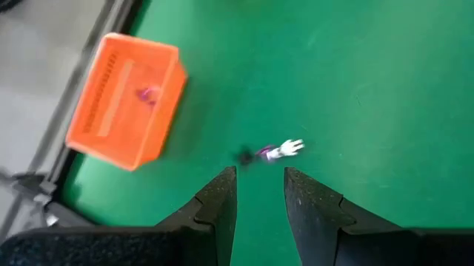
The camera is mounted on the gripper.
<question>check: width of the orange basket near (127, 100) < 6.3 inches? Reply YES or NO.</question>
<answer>YES</answer>
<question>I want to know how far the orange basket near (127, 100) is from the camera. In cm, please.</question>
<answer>34.9 centimeters</answer>
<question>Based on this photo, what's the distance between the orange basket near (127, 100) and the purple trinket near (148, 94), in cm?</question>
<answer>3.6 centimeters</answer>
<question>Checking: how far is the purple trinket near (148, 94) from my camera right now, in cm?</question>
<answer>34.2 centimeters</answer>
